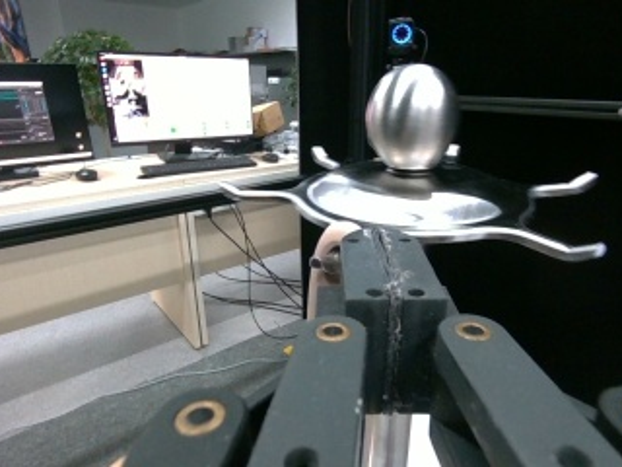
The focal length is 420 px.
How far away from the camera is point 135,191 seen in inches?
52.44

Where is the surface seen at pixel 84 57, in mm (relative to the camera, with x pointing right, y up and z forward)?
(-1679, 1312, 3253)

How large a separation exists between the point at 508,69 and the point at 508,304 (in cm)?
64.5

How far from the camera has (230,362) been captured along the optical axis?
5.455 ft

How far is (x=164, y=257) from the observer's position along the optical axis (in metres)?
1.580

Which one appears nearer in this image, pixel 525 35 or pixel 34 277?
pixel 525 35

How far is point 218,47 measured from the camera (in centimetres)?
561.9

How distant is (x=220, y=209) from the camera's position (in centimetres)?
161.9

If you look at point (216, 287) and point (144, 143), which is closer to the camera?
point (144, 143)

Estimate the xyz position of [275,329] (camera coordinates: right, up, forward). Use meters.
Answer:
(-0.153, -0.421, 1.861)

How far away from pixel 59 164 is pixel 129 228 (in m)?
0.436

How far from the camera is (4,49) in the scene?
14.318 feet

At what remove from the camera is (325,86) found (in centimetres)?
131.6

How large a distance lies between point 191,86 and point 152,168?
0.383 metres

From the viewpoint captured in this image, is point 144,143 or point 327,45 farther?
point 144,143

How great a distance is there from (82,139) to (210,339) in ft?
3.047

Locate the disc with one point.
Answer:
(397, 199)

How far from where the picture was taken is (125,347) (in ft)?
5.898
